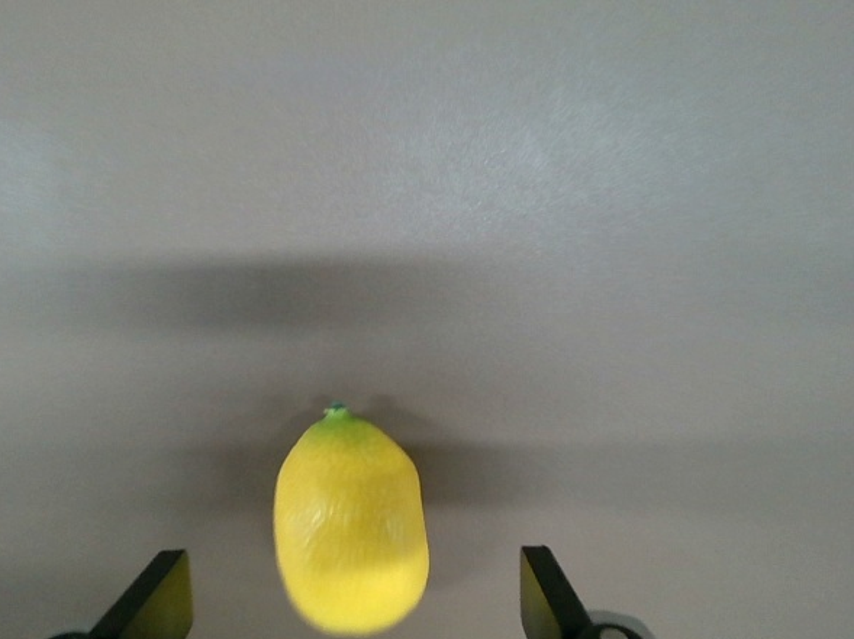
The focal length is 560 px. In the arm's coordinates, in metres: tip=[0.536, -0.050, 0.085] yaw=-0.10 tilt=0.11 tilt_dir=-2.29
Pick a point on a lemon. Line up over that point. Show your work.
Lemon: at (353, 522)
Going straight down, the gripper lands at: (368, 498)
Error right in the picture ≈ -0.005 m
Error up in the picture ≈ -0.008 m
Picture right, in the arm's axes = (cos(yaw), sin(yaw)) = (cos(-0.10), sin(-0.10)) = (0.995, -0.100)
Picture up, in the arm's axes = (-sin(yaw), cos(yaw)) = (0.100, 0.995)
Move = error right * picture right + error up * picture up = -0.005 * (0.995, -0.100) + (-0.008) * (0.100, 0.995) = (-0.006, -0.007) m
Goal = tip + move = (0.536, -0.050) + (-0.006, -0.007) = (0.530, -0.057) m
Length of the move = sqrt((-0.006)^2 + (-0.007)^2) = 0.009 m
Already lined up (within 0.02 m)? 0.009 < 0.02, so yes
